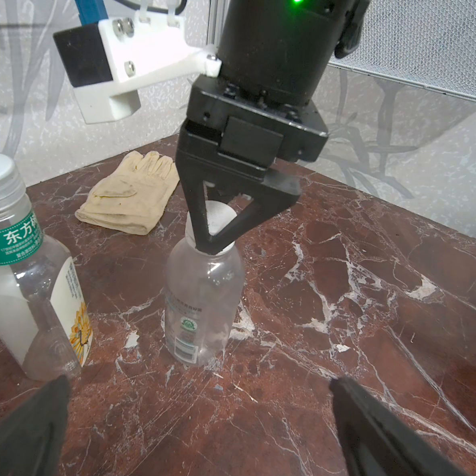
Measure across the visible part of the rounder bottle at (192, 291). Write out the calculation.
Physical size ≈ 6.8 cm
Edges: (166, 284), (238, 305)
Size in pixels = √((238 − 166)² + (305 − 284)²) = 75 px
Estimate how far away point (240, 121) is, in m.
0.121
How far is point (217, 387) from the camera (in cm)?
27.9
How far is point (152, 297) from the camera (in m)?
0.353
